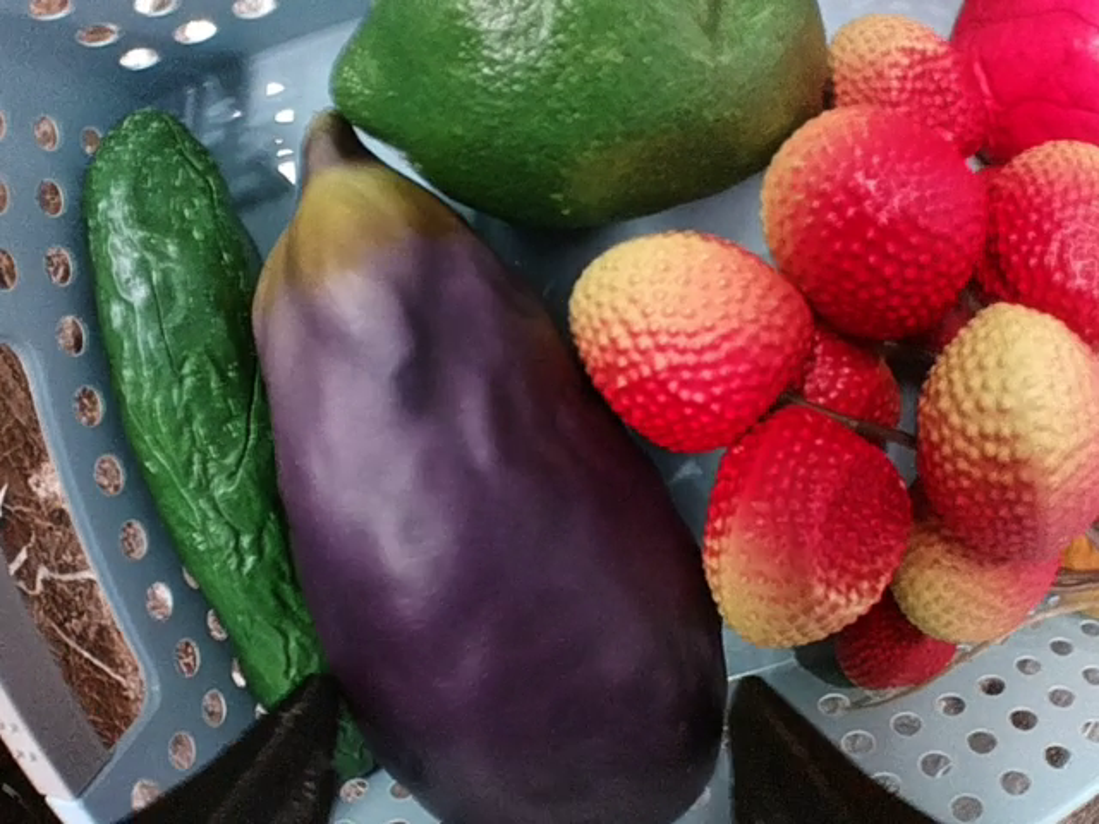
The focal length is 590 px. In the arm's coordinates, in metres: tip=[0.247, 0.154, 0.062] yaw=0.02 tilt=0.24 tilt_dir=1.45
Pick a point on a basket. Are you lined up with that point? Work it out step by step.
Basket: pixel (998, 742)
Spot straight below the gripper: (536, 711)
Error right in the image ~ 0.115 m
Error up in the image ~ -0.031 m
Image right, in the arm's axes = (cos(yaw), sin(yaw)) = (cos(0.02), sin(0.02)) = (1.000, 0.020)
Image up, in the arm's axes = (-sin(yaw), cos(yaw)) = (-0.020, 1.000)
Move = error right * image right + error up * image up = 0.115 * (1.000, 0.020) + (-0.031) * (-0.020, 1.000) = (0.116, -0.029) m
Target = tip + move = (0.247, 0.154) + (0.116, -0.029) = (0.363, 0.125) m
Distance to move = sqrt(0.116**2 + (-0.029)**2) = 0.120 m
Lined up (within 0.02 m)? 0.120 >= 0.02, so no
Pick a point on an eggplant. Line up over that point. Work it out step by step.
Eggplant: pixel (498, 558)
Spot straight below the gripper: (536, 711)
Error right in the image ~ -0.005 m
Error up in the image ~ 0.037 m
Image right, in the arm's axes = (cos(yaw), sin(yaw)) = (cos(0.02), sin(0.02)) = (1.000, 0.020)
Image up, in the arm's axes = (-sin(yaw), cos(yaw)) = (-0.020, 1.000)
Move = error right * image right + error up * image up = -0.005 * (1.000, 0.020) + 0.037 * (-0.020, 1.000) = (-0.006, 0.037) m
Target = tip + move = (0.247, 0.154) + (-0.006, 0.037) = (0.241, 0.191) m
Distance to move = sqrt((-0.006)**2 + 0.037**2) = 0.037 m
Lined up already (within 0.02 m)? 0.037 >= 0.02, so no
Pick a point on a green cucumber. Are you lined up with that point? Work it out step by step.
Green cucumber: pixel (177, 261)
Spot straight below the gripper: (536, 711)
Error right in the image ~ -0.061 m
Error up in the image ~ 0.078 m
Image right, in the arm's axes = (cos(yaw), sin(yaw)) = (cos(0.02), sin(0.02)) = (1.000, 0.020)
Image up, in the arm's axes = (-sin(yaw), cos(yaw)) = (-0.020, 1.000)
Move = error right * image right + error up * image up = -0.061 * (1.000, 0.020) + 0.078 * (-0.020, 1.000) = (-0.063, 0.077) m
Target = tip + move = (0.247, 0.154) + (-0.063, 0.077) = (0.184, 0.231) m
Distance to move = sqrt((-0.063)**2 + 0.077**2) = 0.099 m
Lined up (within 0.02 m)? 0.099 >= 0.02, so no
